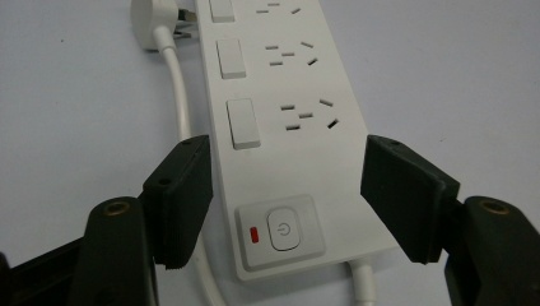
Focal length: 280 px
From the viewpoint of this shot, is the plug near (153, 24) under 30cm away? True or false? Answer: true
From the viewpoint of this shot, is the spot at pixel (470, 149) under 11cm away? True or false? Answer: false
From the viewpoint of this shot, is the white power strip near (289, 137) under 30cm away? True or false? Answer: true
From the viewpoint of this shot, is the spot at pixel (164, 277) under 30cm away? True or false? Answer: true
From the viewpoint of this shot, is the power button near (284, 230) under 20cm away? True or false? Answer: true
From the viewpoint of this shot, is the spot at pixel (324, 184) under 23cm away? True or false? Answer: true
